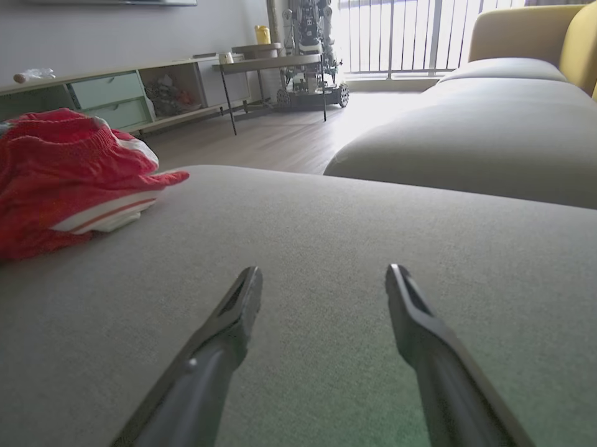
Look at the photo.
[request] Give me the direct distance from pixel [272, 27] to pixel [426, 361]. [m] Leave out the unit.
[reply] 3.84
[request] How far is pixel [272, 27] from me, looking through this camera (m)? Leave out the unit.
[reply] 3.30
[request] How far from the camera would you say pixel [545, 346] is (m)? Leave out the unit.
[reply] 0.14
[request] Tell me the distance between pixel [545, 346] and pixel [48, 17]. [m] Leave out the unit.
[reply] 2.79
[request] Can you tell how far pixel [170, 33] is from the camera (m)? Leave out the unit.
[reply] 2.65
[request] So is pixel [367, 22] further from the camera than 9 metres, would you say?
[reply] No.
